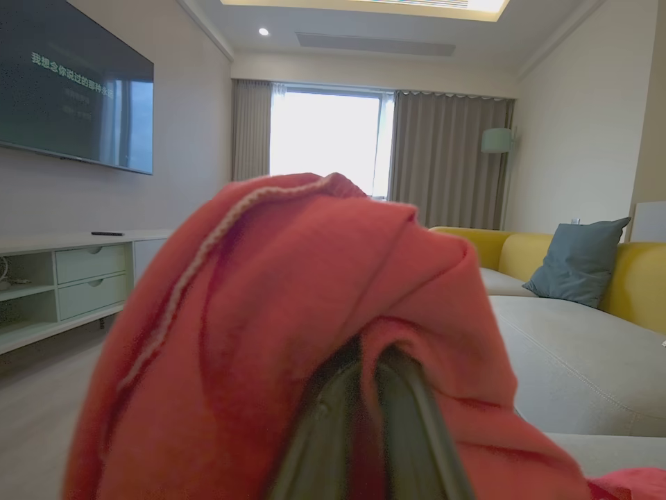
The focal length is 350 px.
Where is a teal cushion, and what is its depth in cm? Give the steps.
Location: (571, 276)
Opposite edges: (550, 246), (613, 267)
Span in the image = sqrt((613 - 550)^2 + (267 - 246)^2) = 66 px
Physical span ≈ 31.9 cm
Distance = focal length * physical span / span in the image = 350 * 31.9 / 66 = 169.2 cm
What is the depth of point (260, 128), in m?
3.53
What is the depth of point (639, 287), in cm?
131.3
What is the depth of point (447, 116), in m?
3.58
